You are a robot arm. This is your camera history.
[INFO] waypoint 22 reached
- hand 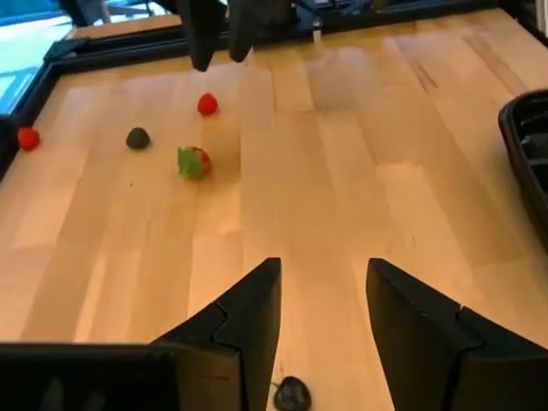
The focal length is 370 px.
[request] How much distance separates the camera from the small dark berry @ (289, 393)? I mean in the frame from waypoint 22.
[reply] 25.5 centimeters
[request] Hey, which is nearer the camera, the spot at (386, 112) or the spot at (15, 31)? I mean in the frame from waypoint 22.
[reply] the spot at (386, 112)
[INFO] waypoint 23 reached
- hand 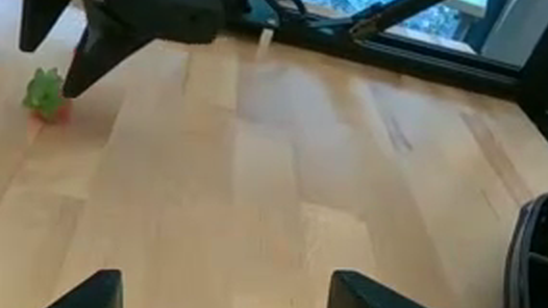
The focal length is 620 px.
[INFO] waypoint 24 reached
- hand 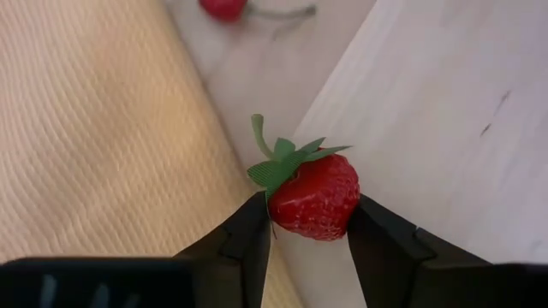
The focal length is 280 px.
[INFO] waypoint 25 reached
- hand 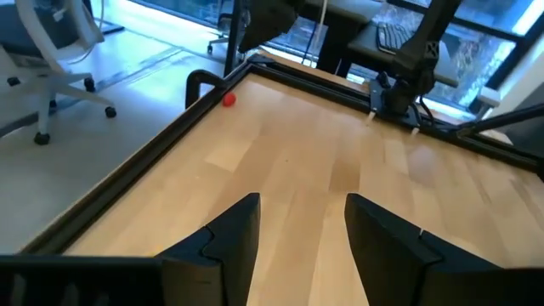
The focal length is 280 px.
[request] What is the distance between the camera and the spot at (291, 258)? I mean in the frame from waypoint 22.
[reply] 33.2 centimeters
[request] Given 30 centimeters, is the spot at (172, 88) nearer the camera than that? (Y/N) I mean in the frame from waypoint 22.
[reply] N
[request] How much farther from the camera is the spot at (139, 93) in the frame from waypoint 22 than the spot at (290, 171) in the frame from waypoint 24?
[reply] 45.0 centimeters
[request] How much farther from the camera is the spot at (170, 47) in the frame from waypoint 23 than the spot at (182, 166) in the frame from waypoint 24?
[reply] 49.9 centimeters
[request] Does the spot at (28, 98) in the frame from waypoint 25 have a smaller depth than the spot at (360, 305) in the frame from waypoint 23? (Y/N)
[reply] N
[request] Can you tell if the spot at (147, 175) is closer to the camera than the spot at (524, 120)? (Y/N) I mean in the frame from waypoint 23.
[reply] Y
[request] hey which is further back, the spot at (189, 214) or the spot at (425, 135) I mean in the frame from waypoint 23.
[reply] the spot at (425, 135)
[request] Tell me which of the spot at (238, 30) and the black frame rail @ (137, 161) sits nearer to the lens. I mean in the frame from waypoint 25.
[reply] the black frame rail @ (137, 161)
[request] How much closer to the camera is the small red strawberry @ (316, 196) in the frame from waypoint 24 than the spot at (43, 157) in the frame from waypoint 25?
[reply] 131.0 centimeters
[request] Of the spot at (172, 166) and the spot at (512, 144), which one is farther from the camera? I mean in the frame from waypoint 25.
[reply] the spot at (512, 144)
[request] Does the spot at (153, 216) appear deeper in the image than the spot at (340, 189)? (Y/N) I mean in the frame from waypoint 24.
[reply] Y
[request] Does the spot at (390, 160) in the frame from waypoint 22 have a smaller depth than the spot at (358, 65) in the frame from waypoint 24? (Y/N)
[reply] N
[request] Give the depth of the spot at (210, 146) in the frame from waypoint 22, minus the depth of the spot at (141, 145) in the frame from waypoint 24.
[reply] 33.3 centimeters
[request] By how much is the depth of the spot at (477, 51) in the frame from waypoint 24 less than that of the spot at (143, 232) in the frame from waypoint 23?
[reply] 23.3 centimeters
